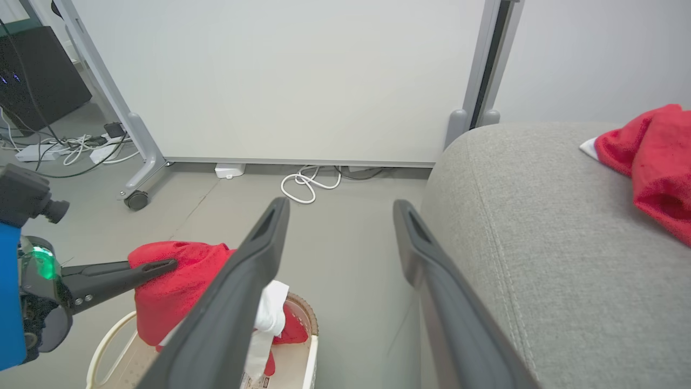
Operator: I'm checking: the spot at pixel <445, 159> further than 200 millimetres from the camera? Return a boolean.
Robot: True
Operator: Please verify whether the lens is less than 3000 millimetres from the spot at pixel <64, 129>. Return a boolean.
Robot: True
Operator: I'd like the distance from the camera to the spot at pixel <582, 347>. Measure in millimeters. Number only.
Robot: 153
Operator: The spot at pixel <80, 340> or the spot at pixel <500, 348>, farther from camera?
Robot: spot at pixel <80, 340>
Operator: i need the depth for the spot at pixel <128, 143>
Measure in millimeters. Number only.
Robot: 1147
